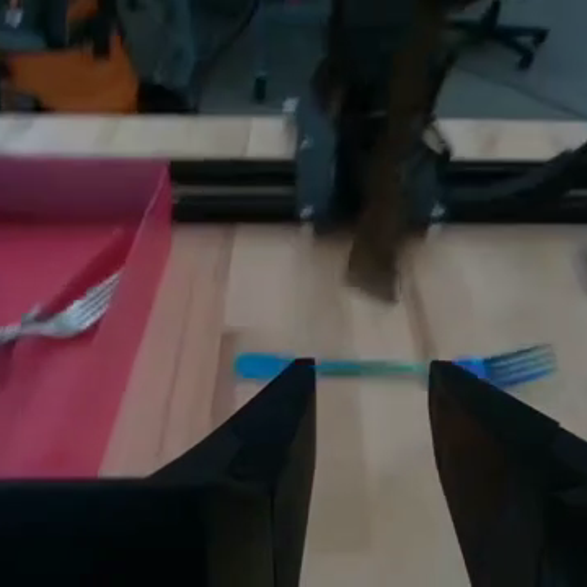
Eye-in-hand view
Are my finger tips less than 0.32 meters off from the blue-handled fork at (382, 366)? (Y/N)
=> Y
